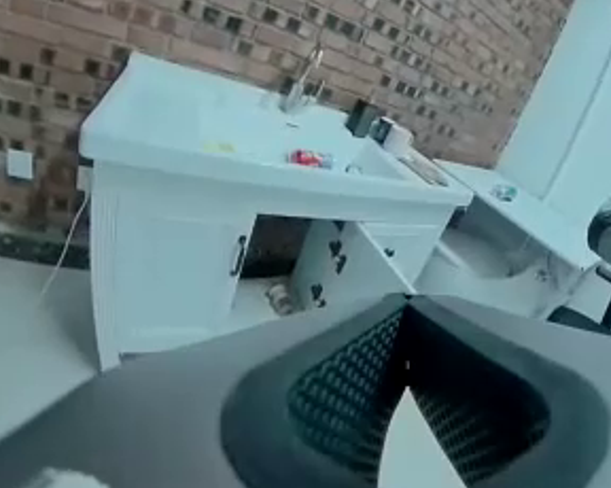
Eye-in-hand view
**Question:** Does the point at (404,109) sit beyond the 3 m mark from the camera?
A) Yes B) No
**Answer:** B

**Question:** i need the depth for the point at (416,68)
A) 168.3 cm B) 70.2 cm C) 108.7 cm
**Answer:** C

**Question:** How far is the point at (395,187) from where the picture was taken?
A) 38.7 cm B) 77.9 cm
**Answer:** B

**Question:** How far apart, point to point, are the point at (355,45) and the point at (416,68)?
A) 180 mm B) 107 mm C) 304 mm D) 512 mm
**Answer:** C

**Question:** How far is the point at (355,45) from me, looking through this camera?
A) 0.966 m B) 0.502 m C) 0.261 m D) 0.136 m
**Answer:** A

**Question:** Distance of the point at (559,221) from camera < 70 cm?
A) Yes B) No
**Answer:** B

